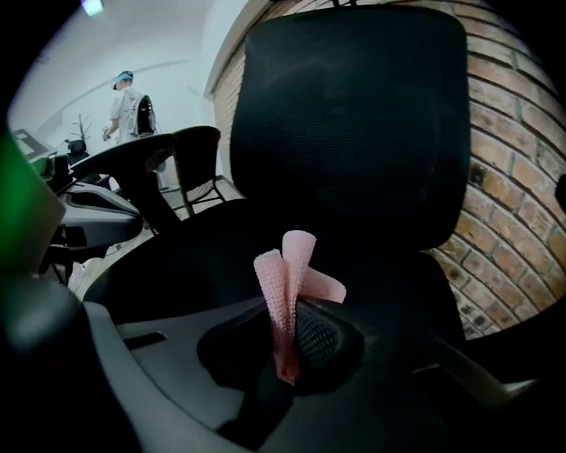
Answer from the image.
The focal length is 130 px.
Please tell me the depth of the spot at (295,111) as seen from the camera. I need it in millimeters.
Depth: 198 millimeters.
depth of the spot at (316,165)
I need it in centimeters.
21.8 centimeters from the camera.
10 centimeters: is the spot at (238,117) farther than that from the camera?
Yes.
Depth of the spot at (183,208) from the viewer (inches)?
The spot at (183,208) sits about 22.8 inches away.
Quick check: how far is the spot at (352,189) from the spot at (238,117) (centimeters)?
28.6 centimeters or so.
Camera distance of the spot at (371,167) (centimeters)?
Its depth is about 17.4 centimeters.
